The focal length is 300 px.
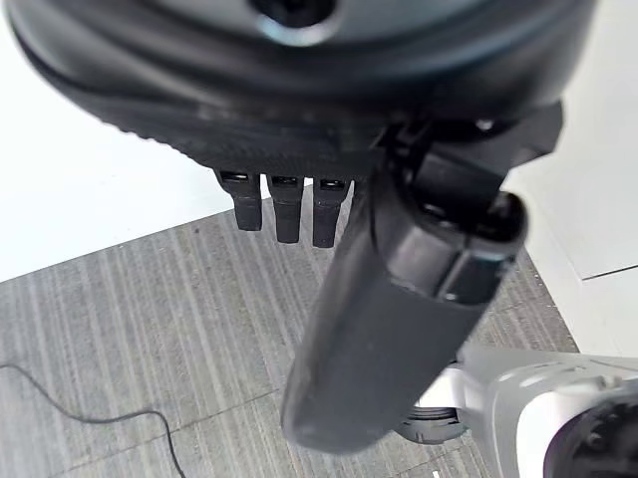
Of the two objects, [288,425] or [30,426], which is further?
[30,426]

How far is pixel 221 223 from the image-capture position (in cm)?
74.5

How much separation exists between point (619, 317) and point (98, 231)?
1035 millimetres

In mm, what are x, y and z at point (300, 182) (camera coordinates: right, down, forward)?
(-13, -27, 119)

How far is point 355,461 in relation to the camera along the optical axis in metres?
0.61

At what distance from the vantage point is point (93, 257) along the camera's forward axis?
71.3 centimetres

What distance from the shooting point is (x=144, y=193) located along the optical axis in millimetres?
568

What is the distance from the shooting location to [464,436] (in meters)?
0.58

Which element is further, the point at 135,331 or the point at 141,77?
the point at 135,331

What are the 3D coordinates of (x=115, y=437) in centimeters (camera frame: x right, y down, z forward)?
(-44.5, 38.4, 61.5)

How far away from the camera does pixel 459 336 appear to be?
6.1 centimetres

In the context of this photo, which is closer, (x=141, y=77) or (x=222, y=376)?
(x=141, y=77)

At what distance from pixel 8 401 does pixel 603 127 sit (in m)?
1.23

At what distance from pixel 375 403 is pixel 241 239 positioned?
70.0 cm

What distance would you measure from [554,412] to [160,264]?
0.77 meters

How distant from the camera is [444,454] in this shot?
577 millimetres

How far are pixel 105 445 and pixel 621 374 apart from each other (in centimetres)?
83.4

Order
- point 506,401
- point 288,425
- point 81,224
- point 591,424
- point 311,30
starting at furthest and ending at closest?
1. point 81,224
2. point 506,401
3. point 591,424
4. point 288,425
5. point 311,30

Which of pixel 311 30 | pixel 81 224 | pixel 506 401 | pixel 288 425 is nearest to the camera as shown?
pixel 311 30

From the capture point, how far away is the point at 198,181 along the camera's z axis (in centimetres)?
59.3

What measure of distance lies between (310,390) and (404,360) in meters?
0.03

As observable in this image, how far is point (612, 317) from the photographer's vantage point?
0.56 metres

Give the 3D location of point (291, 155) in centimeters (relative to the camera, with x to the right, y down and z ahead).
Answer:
(-1.0, -2.2, 7.1)
